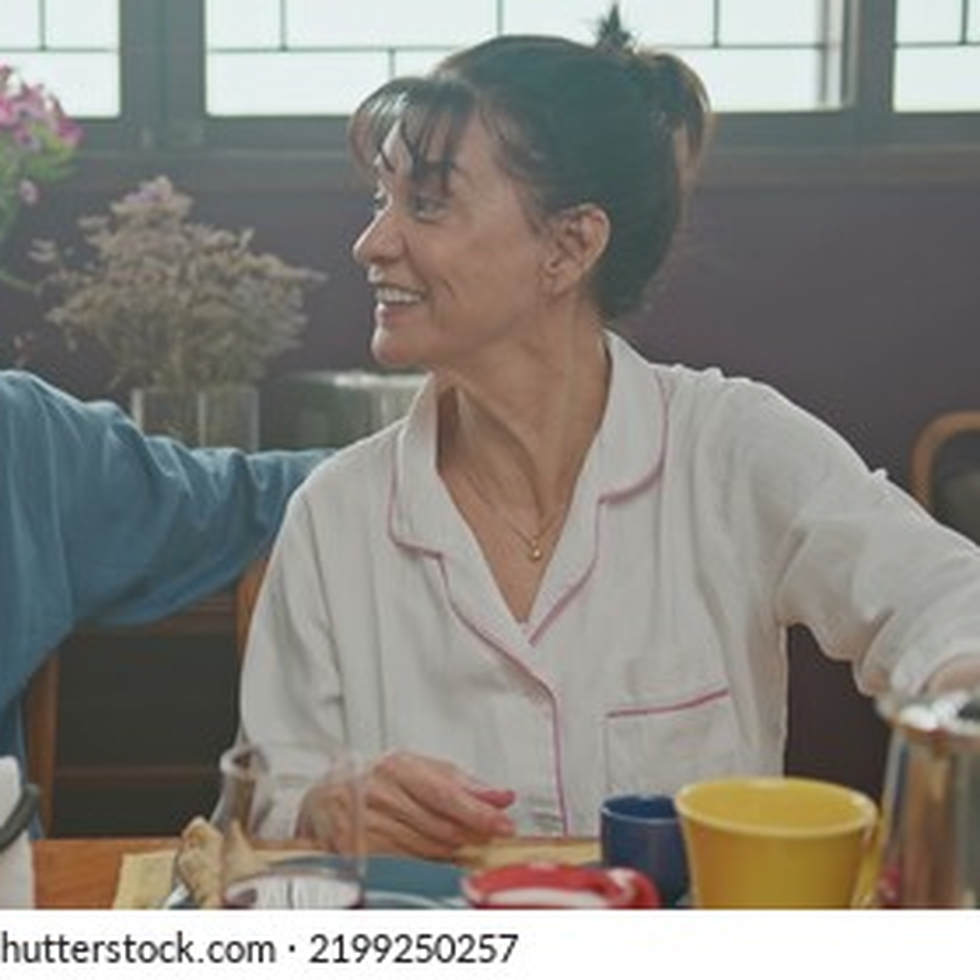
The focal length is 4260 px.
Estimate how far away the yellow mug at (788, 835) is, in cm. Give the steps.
Opposite edges: (678, 823), (878, 823)
True span ≈ 8.9 cm
Span in the image = 878 − 678 = 200 px
Depth = focal length × true span / span in the image = 4260 × 8.9 / 200 = 189.6 cm
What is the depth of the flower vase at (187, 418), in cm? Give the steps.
Opposite edges: (130, 413), (259, 413)
True span ≈ 9.9 cm
Span in the image = 259 − 130 = 129 px
Depth = focal length × true span / span in the image = 4260 × 9.9 / 129 = 326.9 cm
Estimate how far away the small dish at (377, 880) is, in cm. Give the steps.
Opposite edges: (171, 890), (463, 890)
True span ≈ 13.8 cm
Span in the image = 463 − 171 = 292 px
Depth = focal length × true span / span in the image = 4260 × 13.8 / 292 = 201.3 cm
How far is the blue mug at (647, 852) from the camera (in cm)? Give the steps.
Opposite edges: (666, 795), (666, 906)
True span ≈ 5.3 cm
Span in the image = 906 − 795 = 111 px
Depth = focal length × true span / span in the image = 4260 × 5.3 / 111 = 203.4 cm
